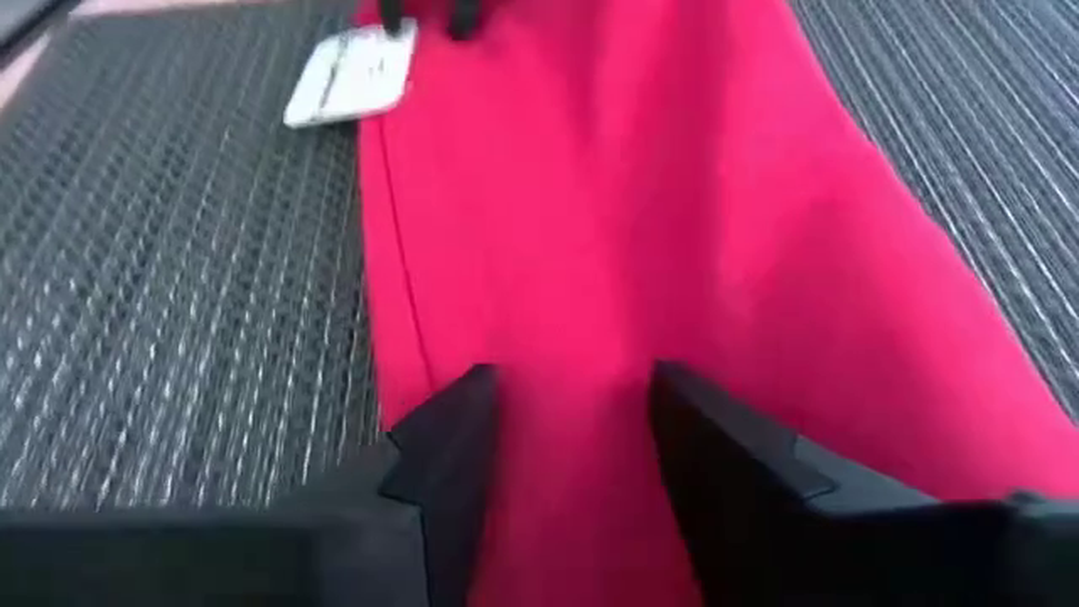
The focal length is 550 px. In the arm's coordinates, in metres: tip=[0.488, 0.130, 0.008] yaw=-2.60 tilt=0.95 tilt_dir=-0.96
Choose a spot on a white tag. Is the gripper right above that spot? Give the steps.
White tag: at (349, 86)
Where the gripper would land: (591, 401)
Gap right in the picture ≈ -0.067 m
Gap up in the picture ≈ 0.099 m
Picture right, in the arm's axes = (cos(yaw), sin(yaw)) = (cos(-2.60), sin(-2.60)) = (-0.857, -0.516)
Picture up, in the arm's axes = (-sin(yaw), cos(yaw)) = (0.516, -0.857)
Move = gap right × picture right + gap up × picture up = -0.067 × (-0.857, -0.516) + 0.099 × (0.516, -0.857) = (0.109, -0.050) m
Goal = tip + move = (0.488, 0.130) + (0.109, -0.050) = (0.597, 0.080) m
Distance to move = √(0.109² + (-0.050)²) = 0.120 m
Lined up (within 0.02 m)? 0.120 ≥ 0.02, so no
